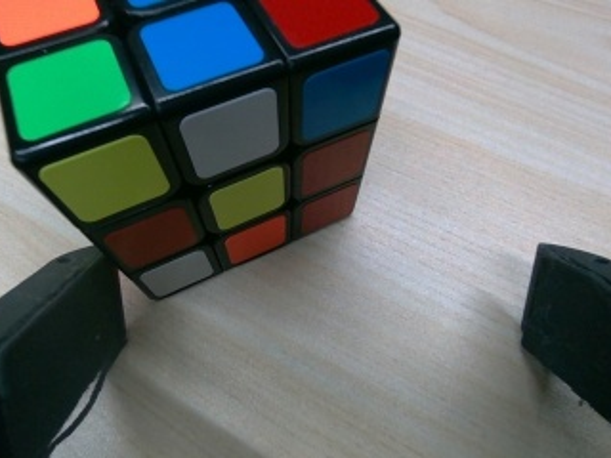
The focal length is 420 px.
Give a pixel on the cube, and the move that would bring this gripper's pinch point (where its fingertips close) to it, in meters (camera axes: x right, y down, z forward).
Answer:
(195,123), offset (-0.017, -0.020, -0.060)

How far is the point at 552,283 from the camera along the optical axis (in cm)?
7.9

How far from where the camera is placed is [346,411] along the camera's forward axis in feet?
0.300

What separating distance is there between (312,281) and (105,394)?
0.177ft

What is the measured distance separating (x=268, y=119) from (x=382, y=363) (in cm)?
6.4

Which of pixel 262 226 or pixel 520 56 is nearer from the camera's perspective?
pixel 262 226

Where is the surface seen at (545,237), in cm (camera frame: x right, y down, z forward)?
(6.3, 0.2, 11.3)

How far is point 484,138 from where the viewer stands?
12.7cm

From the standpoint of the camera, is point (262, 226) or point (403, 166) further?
point (403, 166)

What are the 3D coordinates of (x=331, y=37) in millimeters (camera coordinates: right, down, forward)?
(3, -25, 54)

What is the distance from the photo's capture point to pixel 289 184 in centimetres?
7.5

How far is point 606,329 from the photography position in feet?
0.225

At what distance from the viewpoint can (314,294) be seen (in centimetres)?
10.3

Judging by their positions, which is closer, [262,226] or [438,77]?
[262,226]

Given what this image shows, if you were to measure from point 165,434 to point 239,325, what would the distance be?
28 mm

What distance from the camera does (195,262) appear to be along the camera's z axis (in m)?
0.083

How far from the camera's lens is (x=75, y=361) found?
64mm

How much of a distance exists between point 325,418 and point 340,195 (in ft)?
0.159
